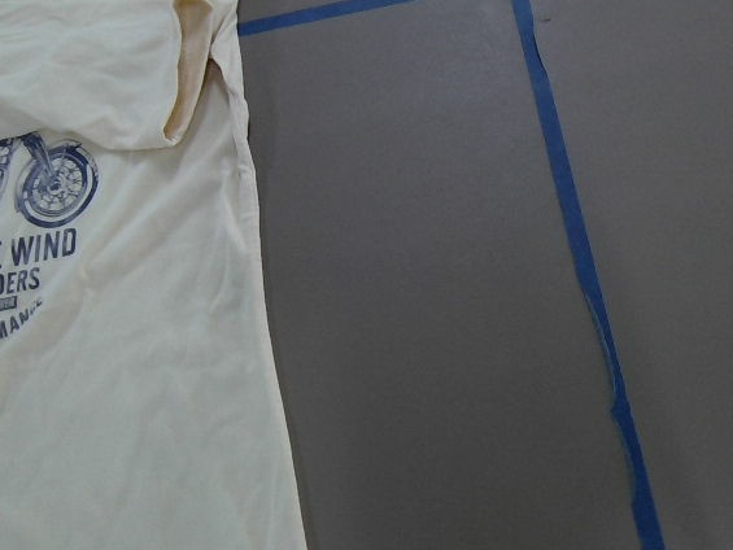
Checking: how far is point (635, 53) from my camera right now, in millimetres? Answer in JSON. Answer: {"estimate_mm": 326}
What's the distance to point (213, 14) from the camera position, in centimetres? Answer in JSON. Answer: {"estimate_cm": 36.3}
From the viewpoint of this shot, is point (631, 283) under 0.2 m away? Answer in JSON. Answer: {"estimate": false}
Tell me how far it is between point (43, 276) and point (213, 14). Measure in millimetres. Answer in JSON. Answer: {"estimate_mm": 182}
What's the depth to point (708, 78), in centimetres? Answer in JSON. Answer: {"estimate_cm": 31.5}
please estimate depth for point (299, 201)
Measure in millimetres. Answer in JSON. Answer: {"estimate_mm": 334}
